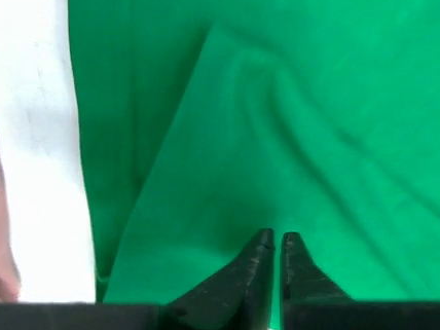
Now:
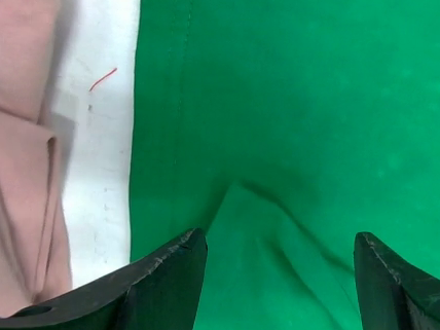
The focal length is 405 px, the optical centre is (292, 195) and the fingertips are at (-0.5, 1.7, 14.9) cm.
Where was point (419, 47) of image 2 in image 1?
out of view
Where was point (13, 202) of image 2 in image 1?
out of view
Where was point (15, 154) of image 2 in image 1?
out of view
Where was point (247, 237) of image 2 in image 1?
[237, 98]
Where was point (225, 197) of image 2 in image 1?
[204, 45]
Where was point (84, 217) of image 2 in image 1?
[11, 89]
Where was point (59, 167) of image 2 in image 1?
out of view
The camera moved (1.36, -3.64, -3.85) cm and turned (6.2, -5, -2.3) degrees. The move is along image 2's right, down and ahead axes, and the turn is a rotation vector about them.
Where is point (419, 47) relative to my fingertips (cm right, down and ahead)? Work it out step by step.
In image 1: out of view, so can't triangulate
Estimated depth ≈ 16.3 cm
Right of the camera = (x − centre x) × depth ÷ focal length = (419 − 292) × 16.3 ÷ 405 = 5.1 cm
Down from the camera = (y − centre y) × depth ÷ focal length = (47 − 195) × 16.3 ÷ 405 = -6.0 cm
Offset = (right, down, depth) − fingertips = (5.1, -6.0, 16.3) − (-0.5, 1.7, 14.9) = (5.6, -7.7, 1.4) cm
If I closed now, would that point be between the fingertips? no
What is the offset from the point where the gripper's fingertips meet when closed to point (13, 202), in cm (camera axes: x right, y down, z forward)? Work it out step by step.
In image 1: out of view, so can't triangulate
Estimated depth ≈ 16.5 cm
Right of the camera = (x − centre x) × depth ÷ focal length = (13 − 292) × 16.5 ÷ 405 = -11.4 cm
Down from the camera = (y − centre y) × depth ÷ focal length = (202 − 195) × 16.5 ÷ 405 = 0.3 cm
Offset = (right, down, depth) − fingertips = (-11.4, 0.3, 16.5) − (-0.5, 1.7, 14.9) = (-10.9, -1.4, 1.6) cm
If I closed now, would that point be between the fingertips? no
